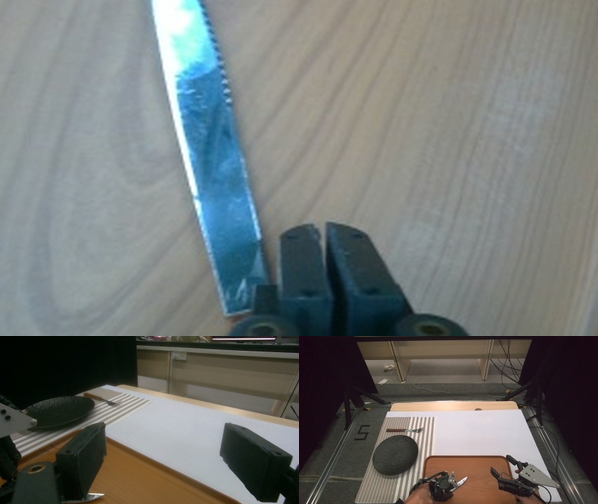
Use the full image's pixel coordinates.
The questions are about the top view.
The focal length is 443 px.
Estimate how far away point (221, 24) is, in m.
0.126
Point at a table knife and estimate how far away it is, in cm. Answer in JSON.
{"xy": [210, 149], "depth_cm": 12.1}
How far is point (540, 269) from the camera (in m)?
0.131
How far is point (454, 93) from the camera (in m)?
0.132
